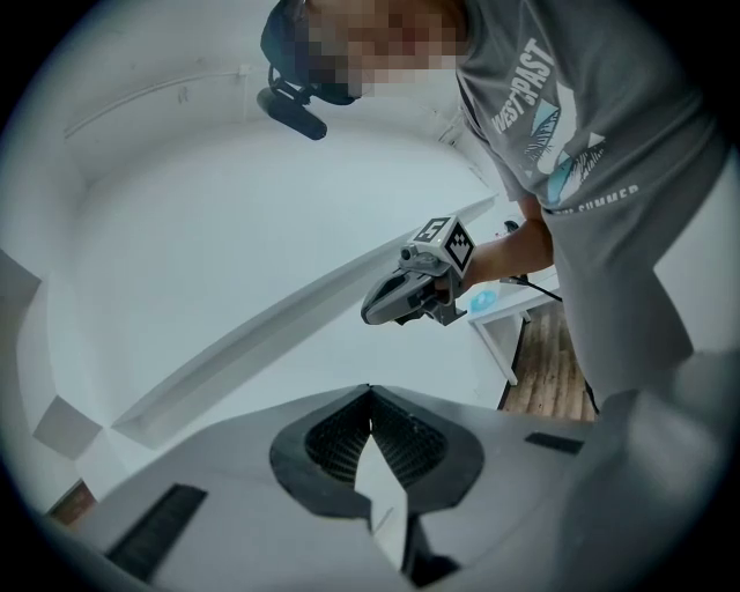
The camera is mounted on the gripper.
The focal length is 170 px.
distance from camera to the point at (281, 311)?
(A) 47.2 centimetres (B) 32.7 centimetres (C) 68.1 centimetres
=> C
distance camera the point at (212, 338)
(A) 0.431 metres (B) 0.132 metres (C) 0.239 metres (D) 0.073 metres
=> A
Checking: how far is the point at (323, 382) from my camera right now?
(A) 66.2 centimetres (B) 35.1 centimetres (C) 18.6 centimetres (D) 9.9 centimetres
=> A
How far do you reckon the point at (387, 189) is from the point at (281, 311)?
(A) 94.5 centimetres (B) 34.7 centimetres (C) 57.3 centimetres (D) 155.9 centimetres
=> A
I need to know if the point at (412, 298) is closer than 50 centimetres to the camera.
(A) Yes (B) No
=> A
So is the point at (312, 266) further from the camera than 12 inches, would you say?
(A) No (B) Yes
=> B
